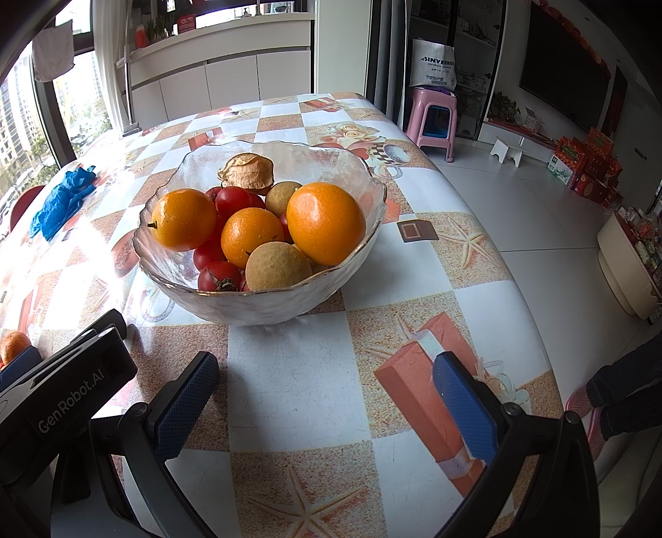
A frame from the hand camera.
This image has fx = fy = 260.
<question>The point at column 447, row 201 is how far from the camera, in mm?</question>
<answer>180 millimeters.</answer>
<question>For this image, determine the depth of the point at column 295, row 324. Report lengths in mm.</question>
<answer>127 millimeters.</answer>
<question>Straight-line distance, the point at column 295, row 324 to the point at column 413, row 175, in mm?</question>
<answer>166 millimeters.</answer>
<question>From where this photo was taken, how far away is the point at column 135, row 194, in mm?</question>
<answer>203 millimeters.</answer>
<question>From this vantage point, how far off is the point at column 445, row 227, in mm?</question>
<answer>161 millimeters.</answer>
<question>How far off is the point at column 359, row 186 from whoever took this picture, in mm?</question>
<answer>130 millimeters.</answer>
